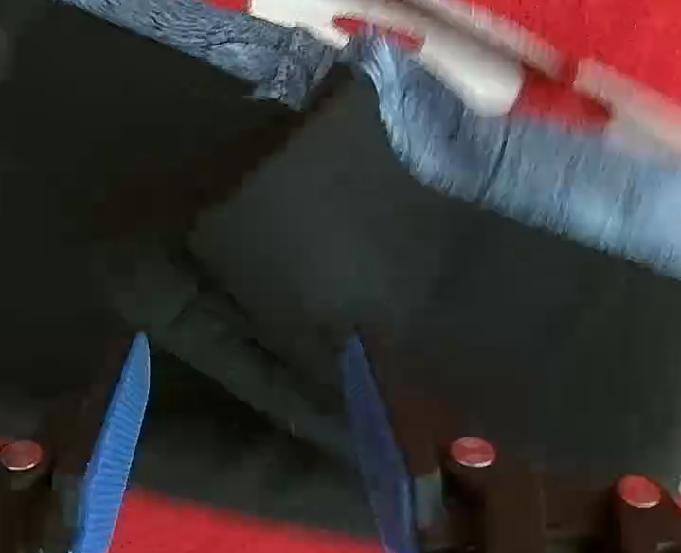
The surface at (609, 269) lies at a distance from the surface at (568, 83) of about 3.8in.
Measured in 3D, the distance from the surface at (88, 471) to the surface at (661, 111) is 11.8in.
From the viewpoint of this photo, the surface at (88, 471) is 2.9in away.
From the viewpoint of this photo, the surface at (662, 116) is 10.5in away.
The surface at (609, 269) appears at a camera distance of 10.0in.
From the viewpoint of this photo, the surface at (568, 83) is 10.9in away.
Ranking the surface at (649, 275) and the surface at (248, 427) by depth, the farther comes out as the surface at (649, 275).
